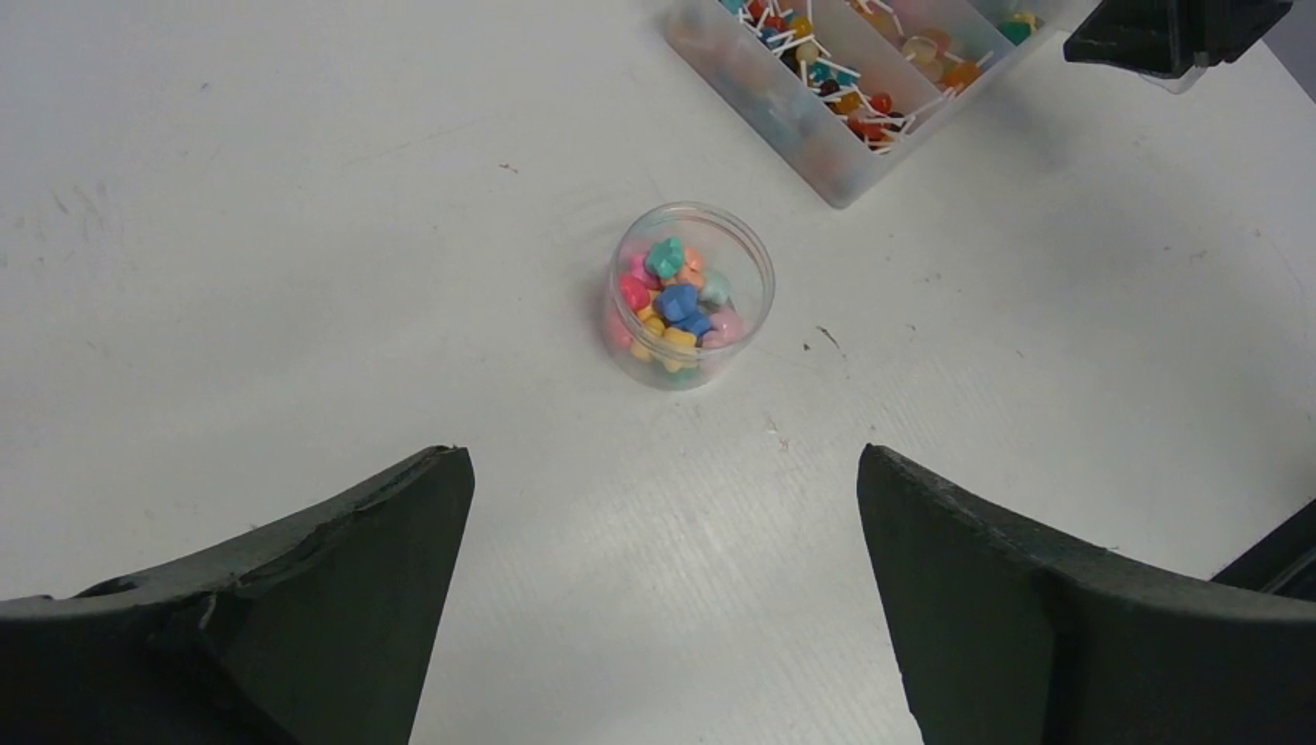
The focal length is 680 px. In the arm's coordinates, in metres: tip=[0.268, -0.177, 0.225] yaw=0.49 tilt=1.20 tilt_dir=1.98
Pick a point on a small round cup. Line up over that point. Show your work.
Small round cup: at (664, 365)
Going straight down, the gripper lands at: (584, 538)
Offset right in the picture ≈ 0.037 m
Offset up in the picture ≈ 0.087 m
Picture right, in the arm's axes = (cos(yaw), sin(yaw)) = (cos(0.49), sin(0.49)) = (0.882, 0.471)
Picture up, in the arm's axes = (-sin(yaw), cos(yaw)) = (-0.471, 0.882)
Move = offset right · picture right + offset up · picture up = 0.037 · (0.882, 0.471) + 0.087 · (-0.471, 0.882) = (-0.008, 0.094) m
New position = tip + move = (0.268, -0.177) + (-0.008, 0.094) = (0.260, -0.083) m
Length of the move = √((-0.008)² + 0.094²) = 0.094 m
Lined up already (within 0.02 m)? 0.094 ≥ 0.02, so no
